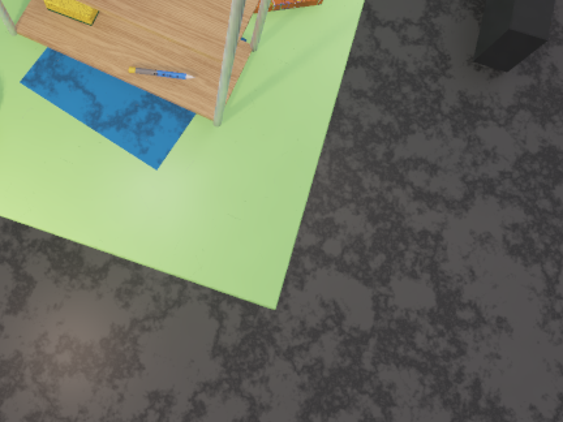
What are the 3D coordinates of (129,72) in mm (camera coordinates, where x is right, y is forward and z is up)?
(-282, 1055, 258)

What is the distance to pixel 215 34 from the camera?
0.84 m

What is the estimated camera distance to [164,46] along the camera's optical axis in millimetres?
1082

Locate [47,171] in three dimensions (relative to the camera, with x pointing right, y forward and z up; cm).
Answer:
(-42.0, 101.2, 7.0)

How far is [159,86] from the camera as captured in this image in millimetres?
1065

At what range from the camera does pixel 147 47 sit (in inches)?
42.37

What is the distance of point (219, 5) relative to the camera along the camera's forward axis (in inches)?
33.29

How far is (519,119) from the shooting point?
206.3 centimetres

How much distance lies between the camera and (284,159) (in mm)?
1090

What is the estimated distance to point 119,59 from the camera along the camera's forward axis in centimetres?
106.3

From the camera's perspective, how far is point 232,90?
1095mm

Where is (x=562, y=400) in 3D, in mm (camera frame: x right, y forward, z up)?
(795, 1904, -538)
